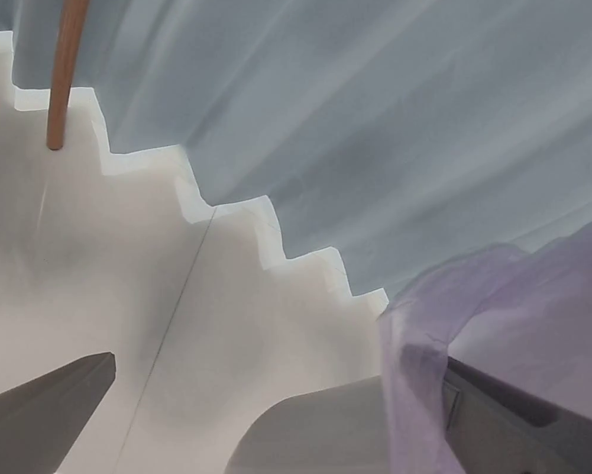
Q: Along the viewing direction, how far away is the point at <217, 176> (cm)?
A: 50
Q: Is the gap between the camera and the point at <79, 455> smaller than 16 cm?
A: Nope
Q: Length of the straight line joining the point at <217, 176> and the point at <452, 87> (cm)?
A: 39
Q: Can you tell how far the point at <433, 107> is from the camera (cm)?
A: 40
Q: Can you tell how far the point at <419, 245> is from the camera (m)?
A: 0.60
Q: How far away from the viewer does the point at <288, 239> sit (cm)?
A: 63
